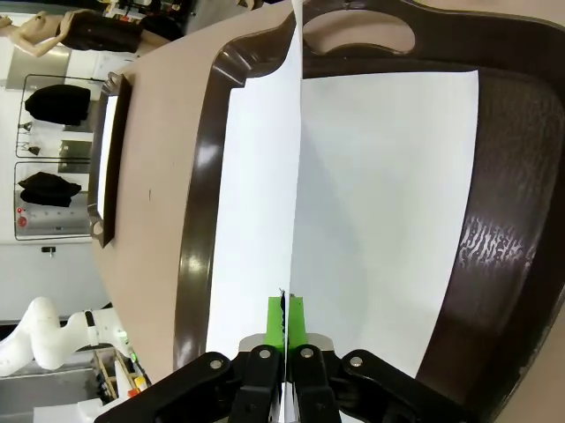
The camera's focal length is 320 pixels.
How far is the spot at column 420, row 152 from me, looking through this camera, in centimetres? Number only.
14.9

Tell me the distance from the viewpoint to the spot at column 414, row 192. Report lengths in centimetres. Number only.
15.3

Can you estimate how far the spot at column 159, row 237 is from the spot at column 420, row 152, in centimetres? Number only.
37.6

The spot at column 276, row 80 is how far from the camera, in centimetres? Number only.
22.9

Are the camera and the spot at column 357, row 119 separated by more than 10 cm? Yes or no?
yes

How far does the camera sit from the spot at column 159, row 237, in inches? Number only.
16.8

